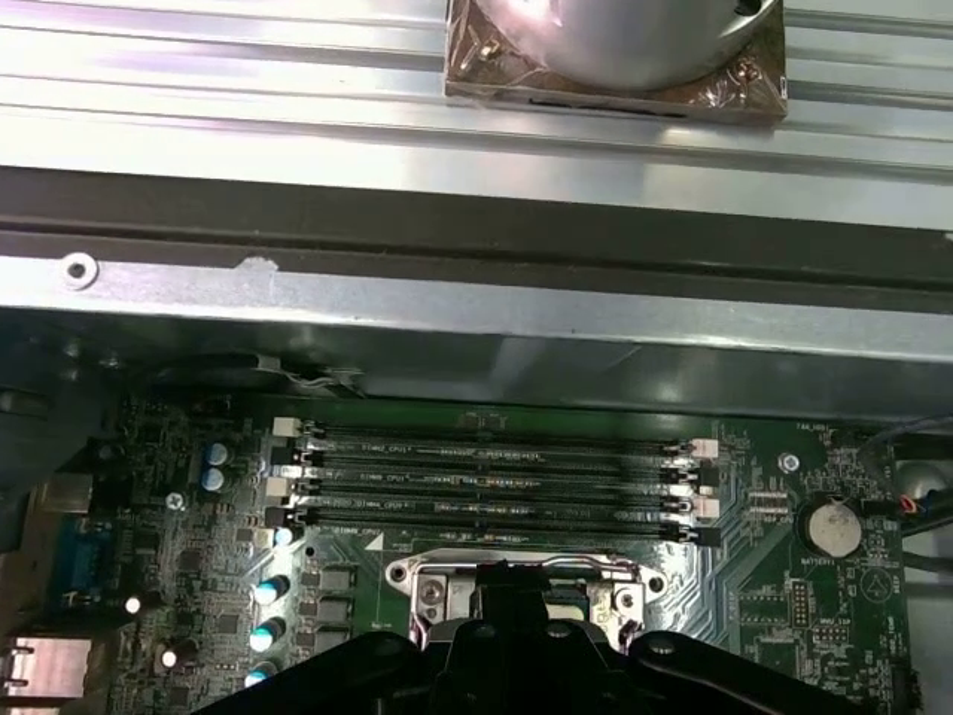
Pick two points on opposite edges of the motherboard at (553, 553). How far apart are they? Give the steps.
True size ≈ 30.9 cm
Edge pixels: (60, 555), (900, 553)
Size in pixels = sqrt((900 - 60)^2 + (555 - 553)^2) = 840 px
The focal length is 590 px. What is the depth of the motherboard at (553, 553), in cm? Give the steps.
Depth = focal length * true size / size in pixels = 590 * 30.9 / 840 = 21.7 cm
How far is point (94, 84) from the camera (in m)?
0.260
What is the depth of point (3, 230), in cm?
7.8
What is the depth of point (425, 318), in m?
0.078
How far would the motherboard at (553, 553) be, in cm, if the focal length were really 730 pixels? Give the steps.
Depth = focal length * true size / size in pixels = 730 * 30.9 / 840 = 26.9 cm
